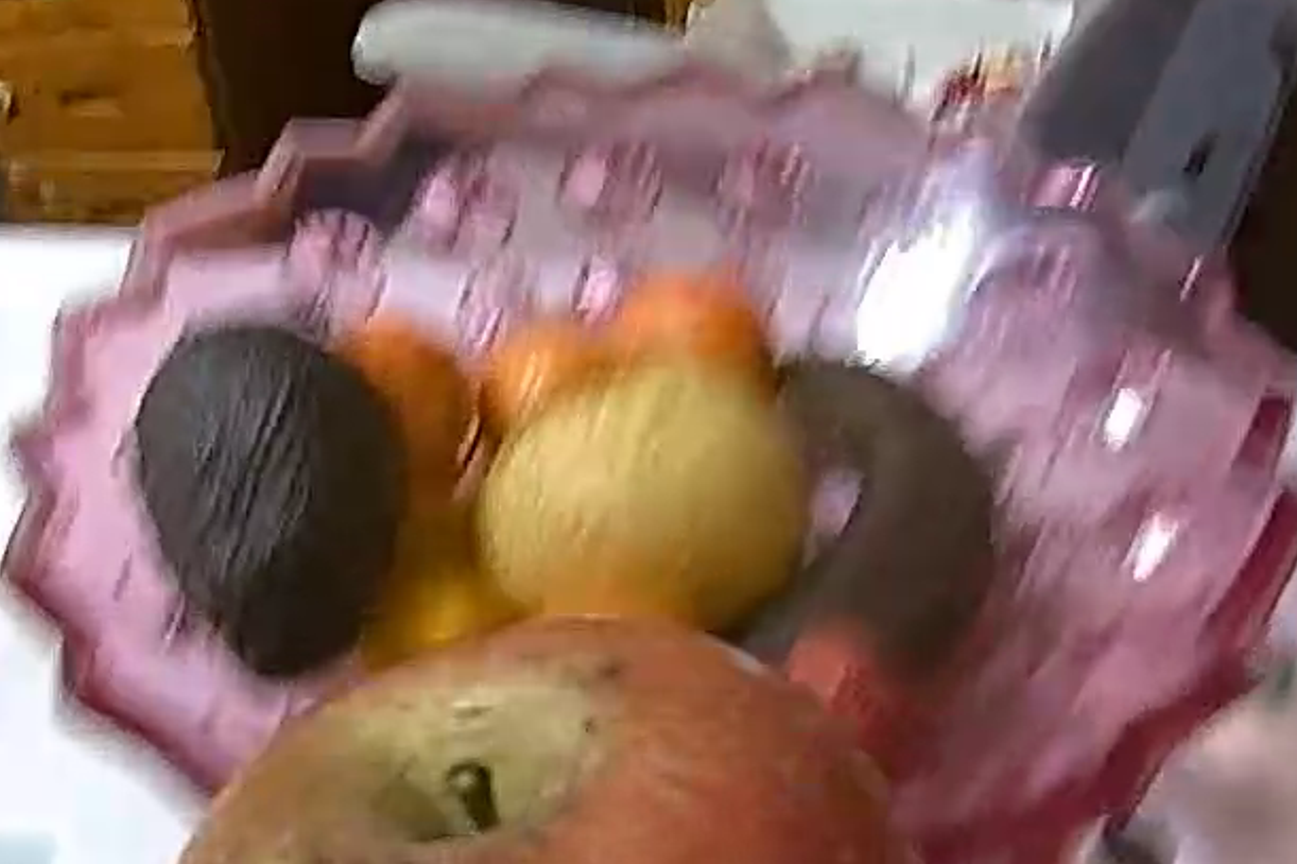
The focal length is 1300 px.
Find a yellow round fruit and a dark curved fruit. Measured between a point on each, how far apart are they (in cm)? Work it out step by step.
Yellow round fruit: pixel (663, 493), depth ≈ 24.1 cm
Dark curved fruit: pixel (262, 455), depth ≈ 23.2 cm
Offset in the image plane ≈ 7.4 cm
Depth offset = 24.1 - 23.2 = 0.9 cm
Distance = √(offset in the image plane² + depth offset²) = √(7.4² + 0.9²) = 7.5 cm
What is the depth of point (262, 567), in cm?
22.7
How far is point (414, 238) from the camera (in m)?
0.35
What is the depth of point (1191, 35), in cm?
49.3
